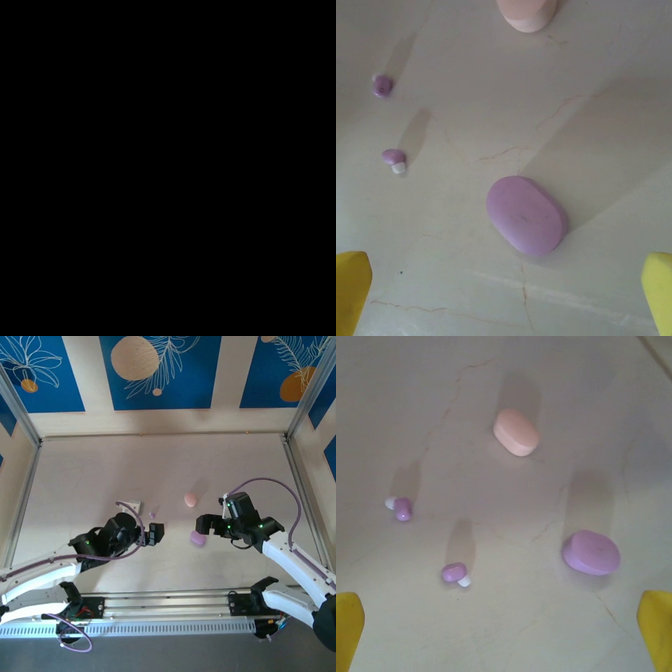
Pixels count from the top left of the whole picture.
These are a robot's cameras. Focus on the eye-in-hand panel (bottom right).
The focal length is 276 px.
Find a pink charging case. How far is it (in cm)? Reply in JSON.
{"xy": [516, 432], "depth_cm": 31.6}
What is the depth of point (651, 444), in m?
0.444
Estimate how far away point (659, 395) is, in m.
0.528
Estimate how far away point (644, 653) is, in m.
0.275
